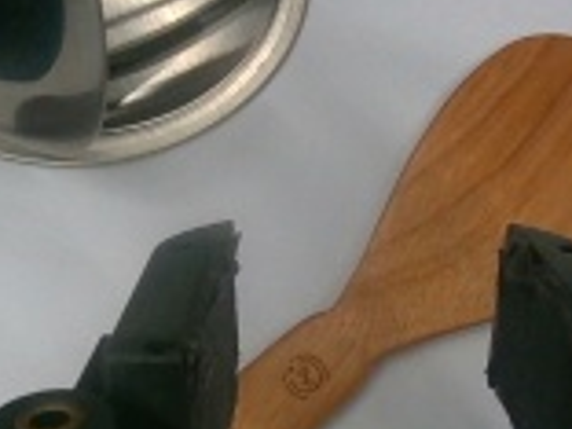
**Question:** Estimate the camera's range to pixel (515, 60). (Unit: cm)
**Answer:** It's roughly 25.9 cm from the lens.

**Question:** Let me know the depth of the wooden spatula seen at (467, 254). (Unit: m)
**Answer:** About 0.232 m from the camera.

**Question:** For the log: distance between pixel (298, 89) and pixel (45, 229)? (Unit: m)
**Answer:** Roughly 0.090 m in a straight line.

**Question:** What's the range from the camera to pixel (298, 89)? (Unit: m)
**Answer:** Pixel (298, 89) sits about 0.257 m away.

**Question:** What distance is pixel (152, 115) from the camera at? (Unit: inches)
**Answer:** It's about 9.8 in away.

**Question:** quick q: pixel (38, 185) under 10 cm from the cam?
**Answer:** no

